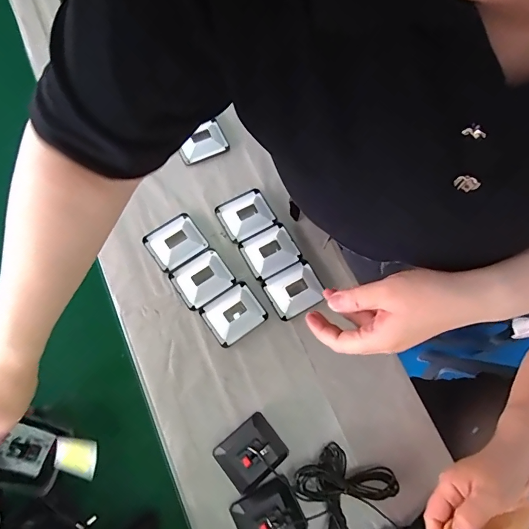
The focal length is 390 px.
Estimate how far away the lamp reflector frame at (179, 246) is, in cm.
57.2
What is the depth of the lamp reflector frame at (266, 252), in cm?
58.3
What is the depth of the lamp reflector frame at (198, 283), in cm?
55.6
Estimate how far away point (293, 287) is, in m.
0.549
